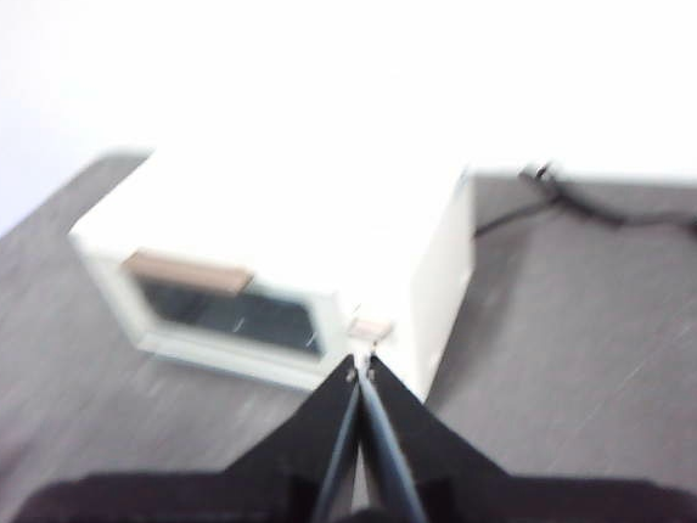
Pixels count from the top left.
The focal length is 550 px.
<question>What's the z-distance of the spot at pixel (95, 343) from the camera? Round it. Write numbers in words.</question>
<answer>Seventy-two centimetres</answer>
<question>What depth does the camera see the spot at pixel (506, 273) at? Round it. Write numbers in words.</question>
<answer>Sixty-nine centimetres</answer>
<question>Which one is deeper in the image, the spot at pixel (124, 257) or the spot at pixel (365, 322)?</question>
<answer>The spot at pixel (124, 257)</answer>
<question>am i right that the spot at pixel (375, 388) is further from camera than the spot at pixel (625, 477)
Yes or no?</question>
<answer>No</answer>
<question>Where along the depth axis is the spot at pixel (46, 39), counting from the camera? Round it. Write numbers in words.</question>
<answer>Ninety-five centimetres</answer>
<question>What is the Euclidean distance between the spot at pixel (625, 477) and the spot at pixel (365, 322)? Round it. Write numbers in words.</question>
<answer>Twenty-seven centimetres</answer>
